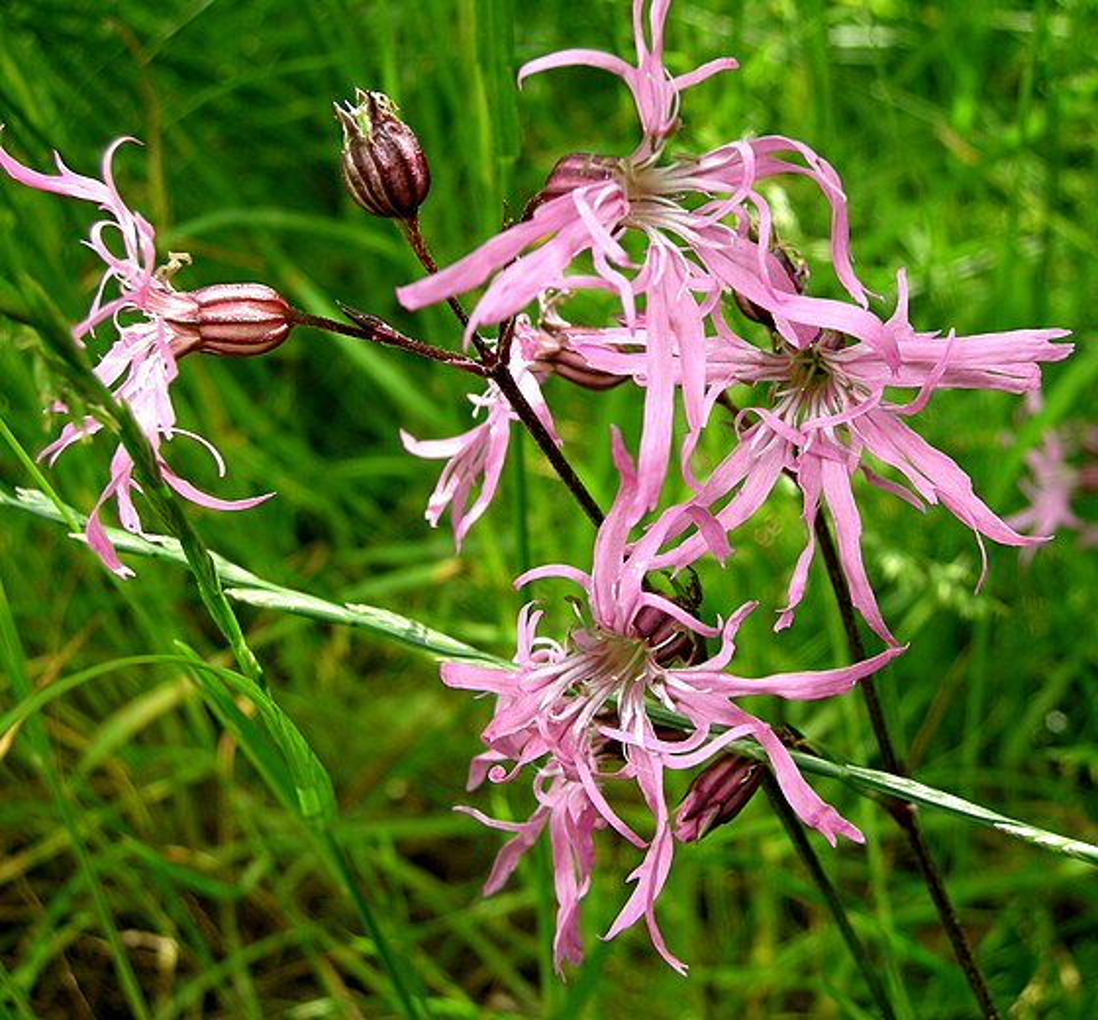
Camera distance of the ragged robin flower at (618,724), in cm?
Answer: About 16.7 cm
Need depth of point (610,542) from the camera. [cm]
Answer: About 16.0 cm
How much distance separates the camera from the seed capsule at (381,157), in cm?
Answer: About 16.1 cm
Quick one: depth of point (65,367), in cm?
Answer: About 14.1 cm
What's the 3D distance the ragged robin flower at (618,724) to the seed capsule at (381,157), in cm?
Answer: About 4.5 cm
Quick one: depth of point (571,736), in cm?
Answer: About 16.3 cm
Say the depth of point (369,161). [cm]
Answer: About 16.0 cm
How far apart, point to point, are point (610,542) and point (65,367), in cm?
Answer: About 4.1 cm
